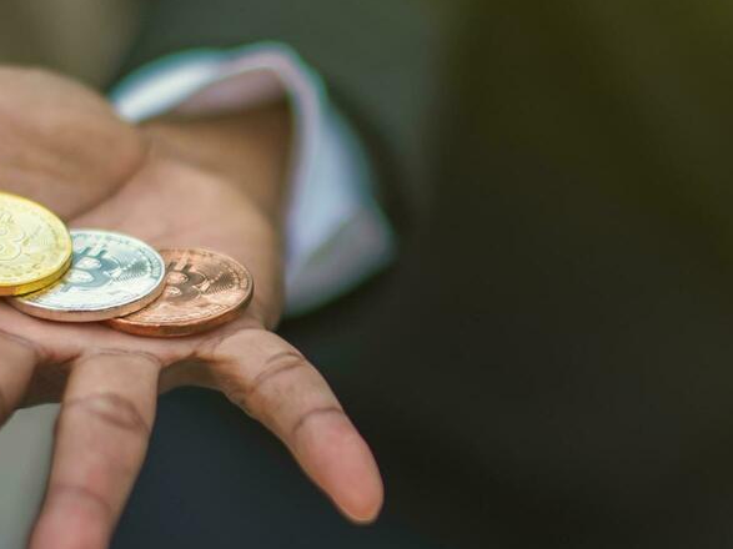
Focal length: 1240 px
Give the depth of the copper coin at <191, 295> relative to the camera. Reply in plain English.
Close to 29.5 centimetres.

what depth is the white shirt cuff at
Reply in plain English.
Depth: 39.1 centimetres.

Along whichever side is longest, how long is the silver coin at <100, 278>? Reply in plain English.
I'd say 3.6 centimetres.

